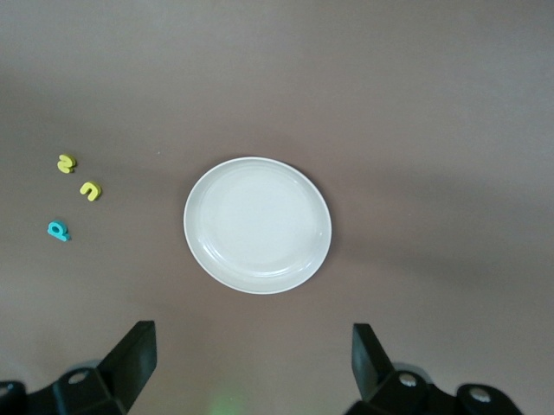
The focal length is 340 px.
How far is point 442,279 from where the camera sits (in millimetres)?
464

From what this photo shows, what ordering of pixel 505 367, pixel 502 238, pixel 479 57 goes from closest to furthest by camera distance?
pixel 479 57 < pixel 502 238 < pixel 505 367

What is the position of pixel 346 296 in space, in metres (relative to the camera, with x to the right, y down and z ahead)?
(0.099, 0.130, 0.493)

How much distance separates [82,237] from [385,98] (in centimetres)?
48.1

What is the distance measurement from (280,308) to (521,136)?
15.42 inches

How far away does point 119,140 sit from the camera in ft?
1.49

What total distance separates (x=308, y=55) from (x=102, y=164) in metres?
0.32

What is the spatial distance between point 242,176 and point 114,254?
9.89 inches

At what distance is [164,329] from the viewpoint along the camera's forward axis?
0.56m

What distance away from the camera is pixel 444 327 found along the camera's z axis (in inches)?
19.26

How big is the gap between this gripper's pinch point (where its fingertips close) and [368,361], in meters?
0.06

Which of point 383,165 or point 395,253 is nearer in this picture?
point 383,165

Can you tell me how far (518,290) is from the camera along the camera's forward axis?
456mm

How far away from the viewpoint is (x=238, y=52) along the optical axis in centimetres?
39.7

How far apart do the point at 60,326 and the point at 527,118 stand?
2.540 feet

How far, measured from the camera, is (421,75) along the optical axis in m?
0.38

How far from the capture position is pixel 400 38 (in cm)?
37.1

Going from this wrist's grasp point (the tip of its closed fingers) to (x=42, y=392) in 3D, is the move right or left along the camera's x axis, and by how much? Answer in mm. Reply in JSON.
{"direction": "left", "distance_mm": 65}

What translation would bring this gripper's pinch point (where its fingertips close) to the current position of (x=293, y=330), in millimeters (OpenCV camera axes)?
(34, 133, 363)

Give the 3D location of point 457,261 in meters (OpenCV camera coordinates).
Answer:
(0.242, 0.072, 0.452)

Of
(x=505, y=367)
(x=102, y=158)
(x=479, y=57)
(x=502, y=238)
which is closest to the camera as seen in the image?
(x=479, y=57)

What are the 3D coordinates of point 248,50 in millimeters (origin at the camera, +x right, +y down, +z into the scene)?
(-36, -188, 394)

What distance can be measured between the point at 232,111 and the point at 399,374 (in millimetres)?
373

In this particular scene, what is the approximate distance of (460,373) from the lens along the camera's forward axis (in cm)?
51.4

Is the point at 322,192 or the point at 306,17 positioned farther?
the point at 322,192

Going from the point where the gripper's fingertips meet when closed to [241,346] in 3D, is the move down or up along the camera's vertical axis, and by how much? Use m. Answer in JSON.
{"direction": "down", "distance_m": 0.168}
